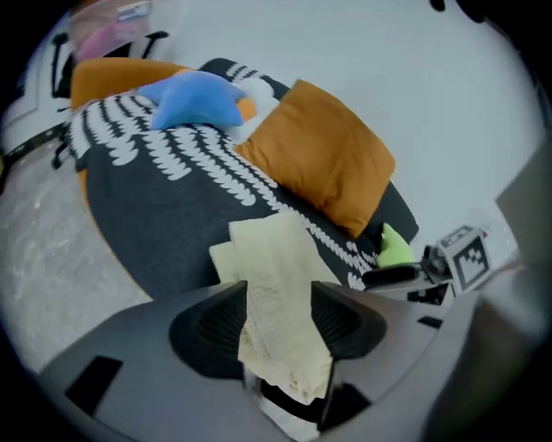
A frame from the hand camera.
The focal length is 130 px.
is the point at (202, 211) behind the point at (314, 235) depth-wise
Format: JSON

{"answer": false}

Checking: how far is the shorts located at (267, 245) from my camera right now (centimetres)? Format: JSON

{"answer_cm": 18.9}

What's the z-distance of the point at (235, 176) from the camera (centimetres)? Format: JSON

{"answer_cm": 27.4}

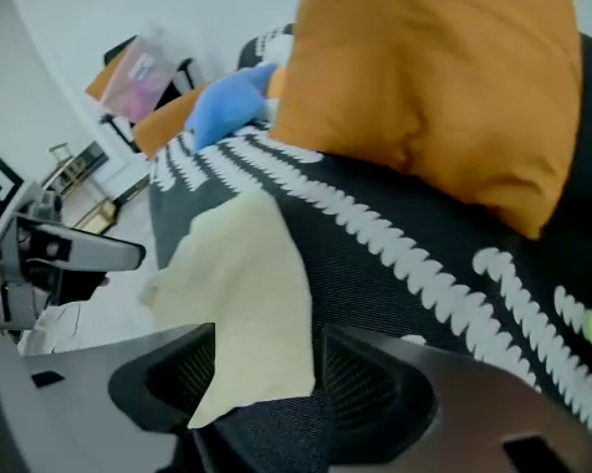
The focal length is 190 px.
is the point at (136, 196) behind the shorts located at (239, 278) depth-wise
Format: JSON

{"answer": true}

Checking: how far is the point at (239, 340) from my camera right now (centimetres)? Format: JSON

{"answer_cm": 15.0}

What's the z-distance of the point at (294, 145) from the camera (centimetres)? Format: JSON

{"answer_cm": 36.4}

